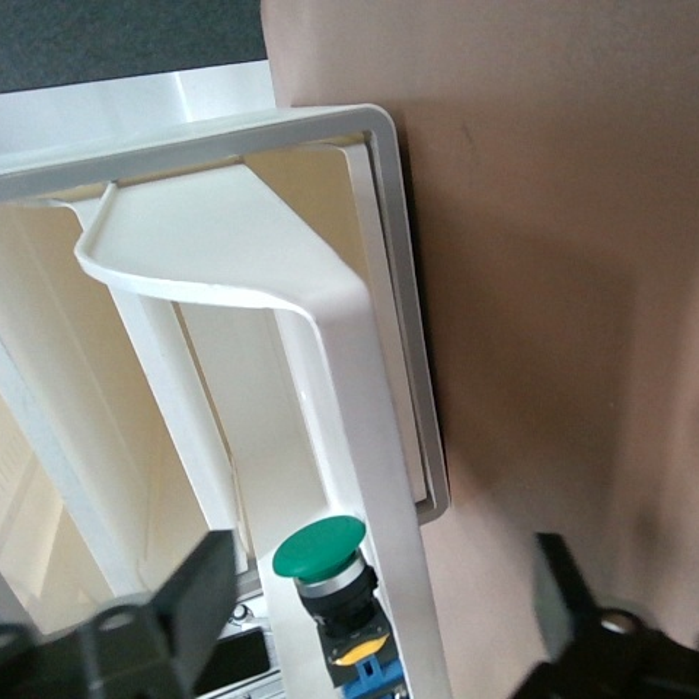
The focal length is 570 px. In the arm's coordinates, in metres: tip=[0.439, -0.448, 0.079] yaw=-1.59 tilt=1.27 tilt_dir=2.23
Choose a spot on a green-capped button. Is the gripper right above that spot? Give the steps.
Green-capped button: pixel (319, 549)
Where the gripper would land: (397, 564)
Offset right in the picture ≈ -0.041 m
Offset up in the picture ≈ -0.046 m (measured in the arm's xy plane; from this camera angle, the point appears above the landing spot)
Picture right, in the arm's axes = (cos(yaw), sin(yaw)) = (cos(-1.59), sin(-1.59)) = (-0.019, -1.000)
Picture up, in the arm's axes = (-sin(yaw), cos(yaw)) = (1.000, -0.019)
Move = offset right * picture right + offset up * picture up = -0.041 * (-0.019, -1.000) + (-0.046) * (1.000, -0.019) = (-0.045, 0.042) m
Goal = tip + move = (0.439, -0.448) + (-0.045, 0.042) = (0.394, -0.406) m
Distance to move = sqrt((-0.045)^2 + 0.042^2) = 0.062 m
Lined up (within 0.02 m)? 0.062 >= 0.02, so no
